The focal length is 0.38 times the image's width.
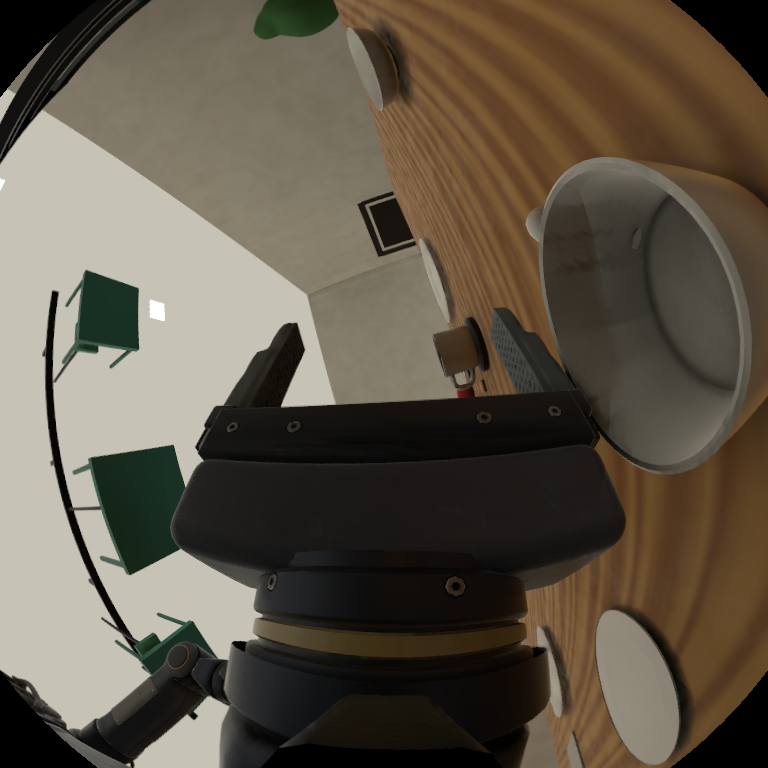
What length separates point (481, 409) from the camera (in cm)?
7.3

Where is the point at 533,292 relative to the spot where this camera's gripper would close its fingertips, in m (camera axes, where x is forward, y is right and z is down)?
(0.084, 0.138, -0.057)

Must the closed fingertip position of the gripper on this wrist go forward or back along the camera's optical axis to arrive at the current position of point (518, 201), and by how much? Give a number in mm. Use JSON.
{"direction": "forward", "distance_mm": 33}

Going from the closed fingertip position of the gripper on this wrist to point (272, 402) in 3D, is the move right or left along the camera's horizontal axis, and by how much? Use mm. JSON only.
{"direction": "left", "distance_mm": 56}

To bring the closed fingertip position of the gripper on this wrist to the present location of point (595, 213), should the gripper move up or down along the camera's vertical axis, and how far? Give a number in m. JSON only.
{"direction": "up", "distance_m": 0.030}

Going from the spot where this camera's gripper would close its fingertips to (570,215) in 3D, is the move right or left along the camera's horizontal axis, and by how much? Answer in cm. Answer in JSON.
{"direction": "right", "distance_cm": 5.9}

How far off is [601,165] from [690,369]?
0.341 feet

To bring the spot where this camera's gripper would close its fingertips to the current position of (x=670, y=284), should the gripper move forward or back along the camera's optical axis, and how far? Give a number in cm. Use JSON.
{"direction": "back", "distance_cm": 8.5}

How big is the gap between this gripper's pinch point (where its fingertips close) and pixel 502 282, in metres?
0.23

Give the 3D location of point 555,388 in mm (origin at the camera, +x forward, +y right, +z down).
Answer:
(93, 63, 2)

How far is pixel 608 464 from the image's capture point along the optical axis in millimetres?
179

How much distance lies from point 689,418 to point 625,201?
82mm

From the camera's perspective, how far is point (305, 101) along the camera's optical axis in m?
2.04

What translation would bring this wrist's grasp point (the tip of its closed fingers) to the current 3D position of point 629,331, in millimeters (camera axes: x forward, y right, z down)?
(-65, 104, 8)

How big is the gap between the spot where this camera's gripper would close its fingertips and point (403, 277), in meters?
7.08

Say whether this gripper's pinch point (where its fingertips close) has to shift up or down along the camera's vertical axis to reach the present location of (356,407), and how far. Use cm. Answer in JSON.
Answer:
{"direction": "down", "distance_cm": 3.8}

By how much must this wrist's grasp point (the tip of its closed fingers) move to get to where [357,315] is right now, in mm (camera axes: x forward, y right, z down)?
(6740, -654, -1642)

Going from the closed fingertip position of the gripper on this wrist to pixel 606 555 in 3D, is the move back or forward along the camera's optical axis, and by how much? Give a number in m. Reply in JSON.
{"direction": "forward", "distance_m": 0.025}

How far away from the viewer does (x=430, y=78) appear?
0.19m

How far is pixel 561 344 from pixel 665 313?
6.1 cm
